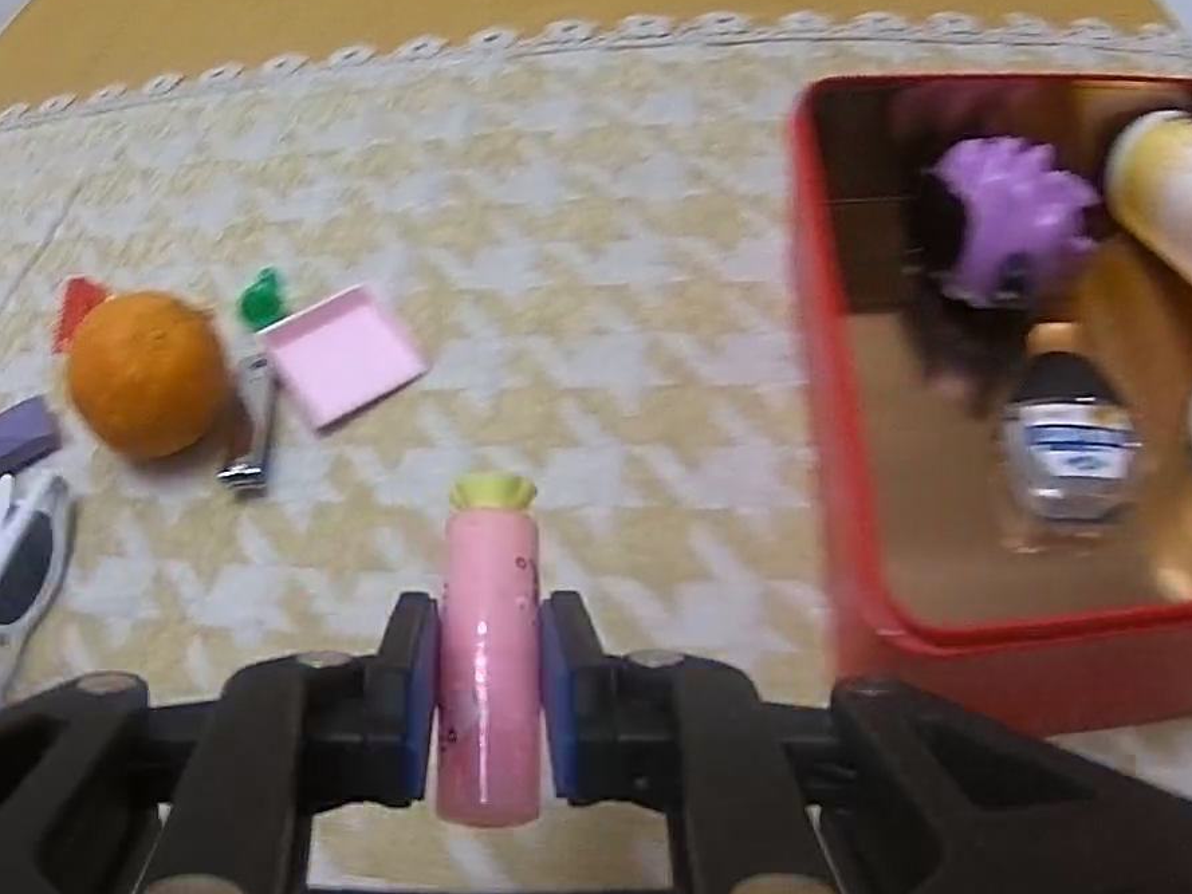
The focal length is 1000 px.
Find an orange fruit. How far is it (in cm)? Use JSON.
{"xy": [145, 359], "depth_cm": 28.7}
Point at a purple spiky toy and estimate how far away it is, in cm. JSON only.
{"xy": [1000, 220], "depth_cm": 25.4}
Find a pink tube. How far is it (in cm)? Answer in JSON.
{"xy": [487, 619], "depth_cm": 13.7}
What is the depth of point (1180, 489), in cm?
23.9
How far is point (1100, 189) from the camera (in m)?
0.291
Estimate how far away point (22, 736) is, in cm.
7.8
